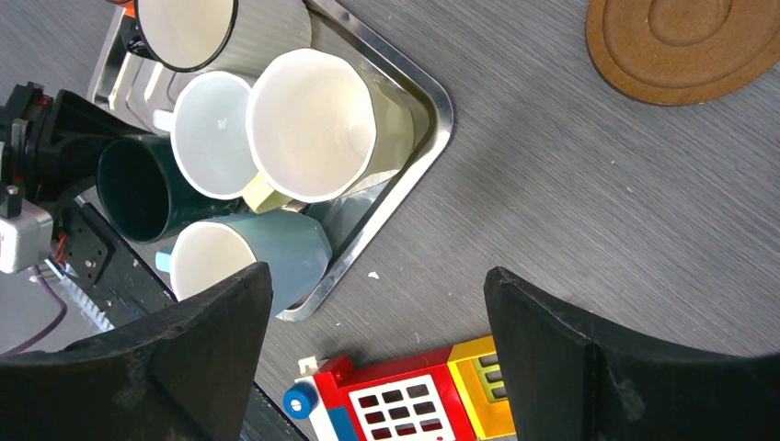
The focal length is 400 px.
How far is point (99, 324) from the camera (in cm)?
50.2
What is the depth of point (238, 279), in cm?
12.2
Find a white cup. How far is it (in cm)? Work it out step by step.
Pixel: (204, 34)
Opposite edges: (143, 38), (310, 38)
Apparent span = 310 - 143 = 167 px
Physical span ~ 12.0 cm
Depth = focal length * physical span / apparent span = 400 * 12.0 / 167 = 28.7 cm
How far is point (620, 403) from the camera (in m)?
0.06
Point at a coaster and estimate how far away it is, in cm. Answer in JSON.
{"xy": [678, 50], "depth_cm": 23.6}
